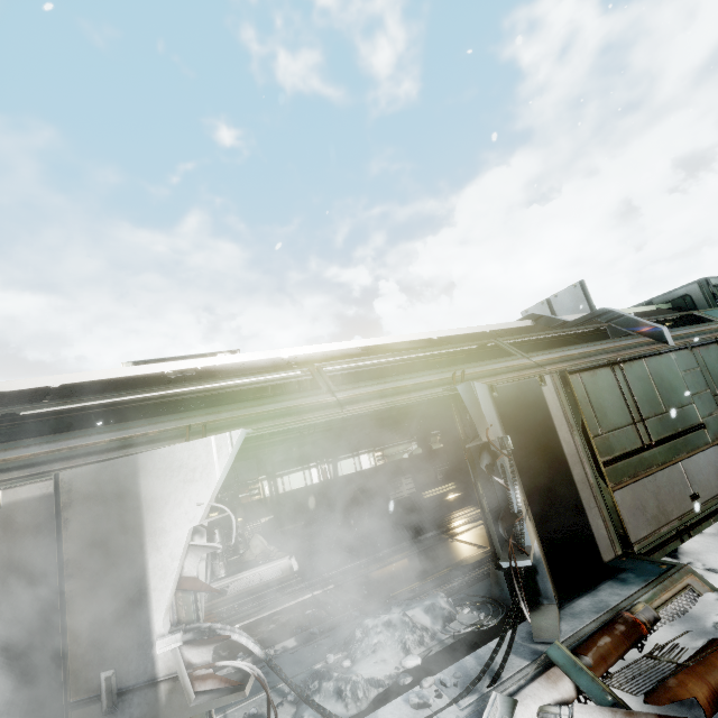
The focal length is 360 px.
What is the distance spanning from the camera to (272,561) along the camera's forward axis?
9.15 metres

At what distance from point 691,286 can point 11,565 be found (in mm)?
17845

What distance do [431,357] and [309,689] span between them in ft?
16.8

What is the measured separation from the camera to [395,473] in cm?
1310

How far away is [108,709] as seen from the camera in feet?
8.24

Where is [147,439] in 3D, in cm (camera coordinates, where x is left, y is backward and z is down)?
(216, -367, 82)

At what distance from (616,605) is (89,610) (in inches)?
201

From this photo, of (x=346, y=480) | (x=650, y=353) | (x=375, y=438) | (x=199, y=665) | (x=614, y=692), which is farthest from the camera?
(x=375, y=438)

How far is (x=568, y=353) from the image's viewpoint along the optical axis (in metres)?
6.50

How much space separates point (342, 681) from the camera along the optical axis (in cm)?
353

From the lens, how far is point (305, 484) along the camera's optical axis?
1176 cm

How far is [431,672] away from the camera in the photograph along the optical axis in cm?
362

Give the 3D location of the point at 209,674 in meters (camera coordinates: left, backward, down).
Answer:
(1.14, -2.73, 2.40)

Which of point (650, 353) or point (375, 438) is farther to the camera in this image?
point (375, 438)

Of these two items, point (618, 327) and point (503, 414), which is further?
point (618, 327)

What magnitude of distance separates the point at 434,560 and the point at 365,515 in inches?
175

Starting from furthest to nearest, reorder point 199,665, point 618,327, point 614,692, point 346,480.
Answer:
point 346,480
point 618,327
point 614,692
point 199,665

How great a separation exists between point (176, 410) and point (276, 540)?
17.8 feet

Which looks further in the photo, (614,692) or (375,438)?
(375,438)

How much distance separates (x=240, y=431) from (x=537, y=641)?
3634 mm

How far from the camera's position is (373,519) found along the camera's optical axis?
36.1 feet

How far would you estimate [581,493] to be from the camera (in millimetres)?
5141

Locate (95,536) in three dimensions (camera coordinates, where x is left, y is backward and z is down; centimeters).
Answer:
(202, -276, 137)
